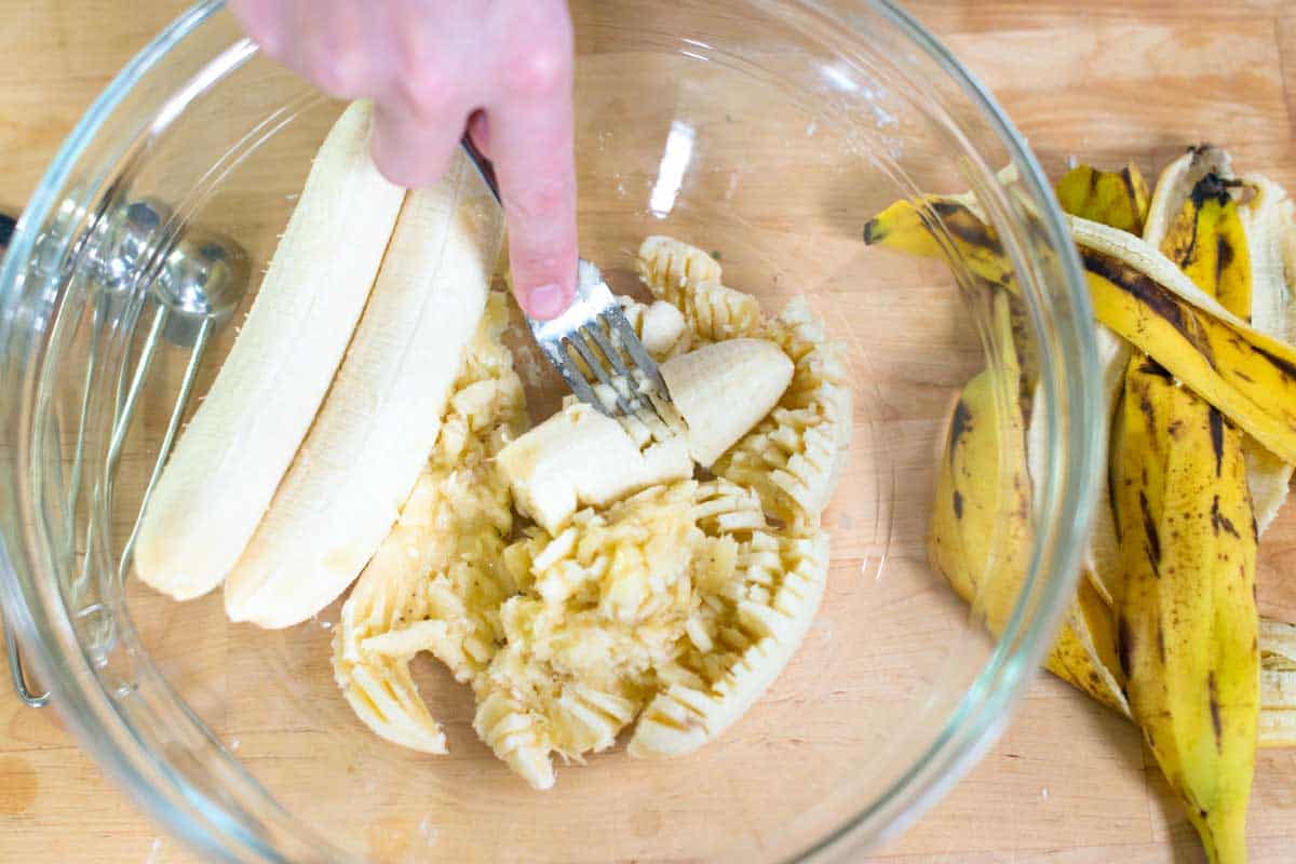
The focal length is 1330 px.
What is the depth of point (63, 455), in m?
0.422
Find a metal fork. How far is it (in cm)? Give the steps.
Pixel: (595, 341)
Edge pixels: (462, 138), (655, 427)
Span in the image = sqrt((655 - 462)^2 + (427 - 138)^2) = 348 px
Actual span: about 10.7 cm
Depth = focal length * actual span / span in the image = 1330 * 10.7 / 348 = 40.9 cm
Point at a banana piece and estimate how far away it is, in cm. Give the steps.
Pixel: (271, 370)
Edge pixels: (170, 592), (368, 106)
Span in the image = sqrt((368 - 170)^2 + (592 - 106)^2) = 525 px
Actual span: about 15.4 cm
Depth = focal length * actual span / span in the image = 1330 * 15.4 / 525 = 39.0 cm
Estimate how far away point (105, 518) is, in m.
0.422
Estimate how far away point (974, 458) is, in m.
0.417
